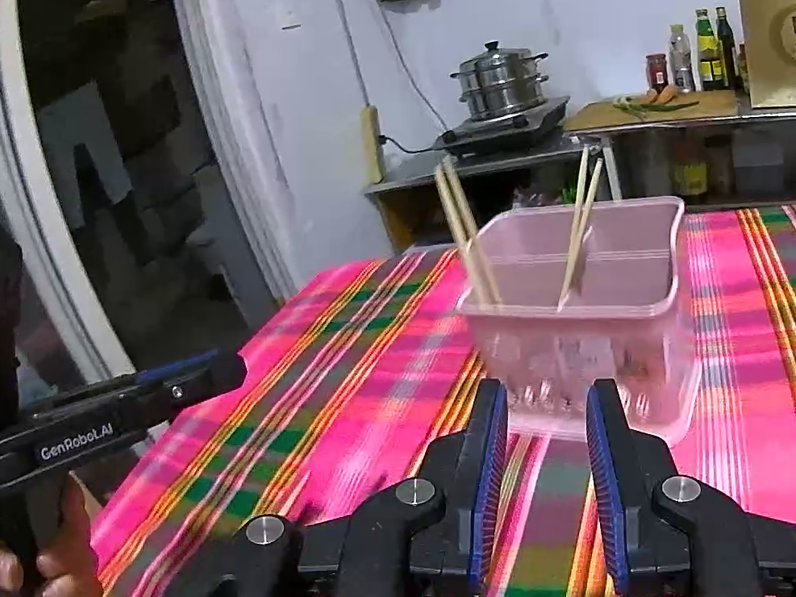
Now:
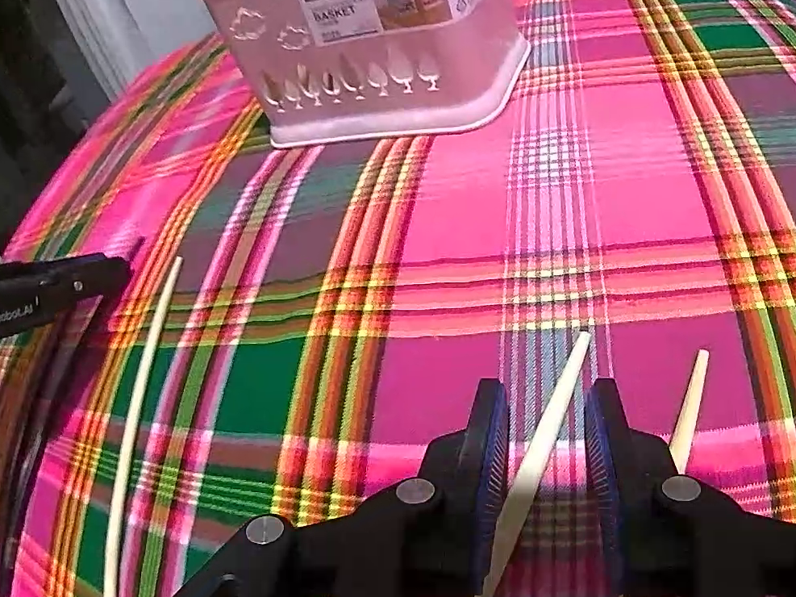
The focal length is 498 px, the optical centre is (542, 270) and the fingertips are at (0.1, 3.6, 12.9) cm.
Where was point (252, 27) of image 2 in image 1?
[509, 351]
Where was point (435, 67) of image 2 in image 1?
[648, 403]
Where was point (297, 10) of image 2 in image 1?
[551, 352]
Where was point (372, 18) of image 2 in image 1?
[610, 370]
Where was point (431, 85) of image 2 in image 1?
[643, 414]
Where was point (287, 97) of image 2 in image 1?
[524, 397]
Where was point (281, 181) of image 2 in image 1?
[522, 464]
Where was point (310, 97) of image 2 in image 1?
[546, 404]
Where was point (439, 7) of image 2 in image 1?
[659, 372]
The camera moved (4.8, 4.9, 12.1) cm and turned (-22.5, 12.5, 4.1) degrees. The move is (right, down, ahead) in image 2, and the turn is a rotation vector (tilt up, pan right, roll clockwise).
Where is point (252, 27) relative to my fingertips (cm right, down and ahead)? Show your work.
Match in image 1: (509, 351)
Lens distortion: too large to triangulate
Estimated depth: about 19.3 cm
Right of the camera: about -14.3 cm
Down from the camera: about -12.1 cm
Offset = (right, down, depth) - fingertips = (-14.3, -12.1, 19.3) - (0.1, 3.6, 12.9) = (-14.4, -15.7, 6.4) cm
Would closing now pinch that exact spot? no
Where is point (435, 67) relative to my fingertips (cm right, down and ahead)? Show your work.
Match in image 1: (648, 403)
Lens distortion: too large to triangulate
Estimated depth: about 20.6 cm
Right of the camera: about -4.8 cm
Down from the camera: about -9.1 cm
Offset = (right, down, depth) - fingertips = (-4.8, -9.1, 20.6) - (0.1, 3.6, 12.9) = (-4.9, -12.7, 7.7) cm
Would closing now pinch that exact spot? no
